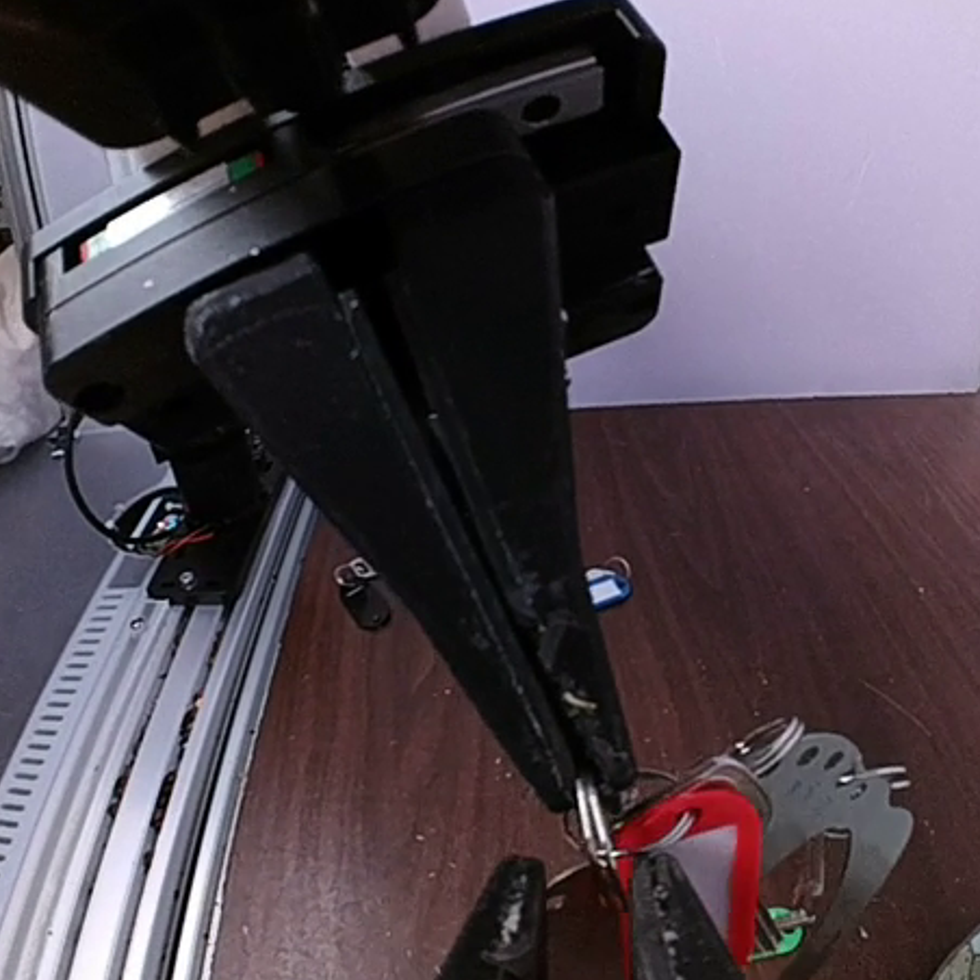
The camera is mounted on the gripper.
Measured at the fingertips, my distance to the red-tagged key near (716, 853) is 2 cm.
